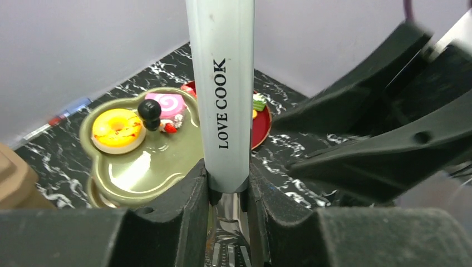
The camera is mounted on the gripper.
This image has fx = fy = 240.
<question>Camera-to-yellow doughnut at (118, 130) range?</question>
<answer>12.5 inches.</answer>
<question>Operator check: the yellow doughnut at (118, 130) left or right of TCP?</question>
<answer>Left.</answer>
